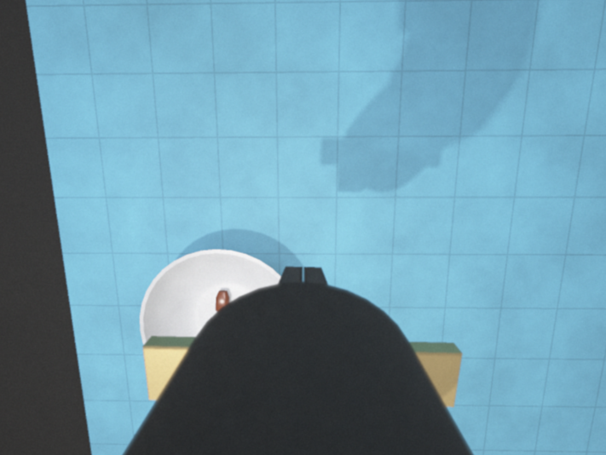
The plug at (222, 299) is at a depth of 27.0 centimeters.
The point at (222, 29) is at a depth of 24.2 centimeters.
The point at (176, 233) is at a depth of 27.3 centimeters.
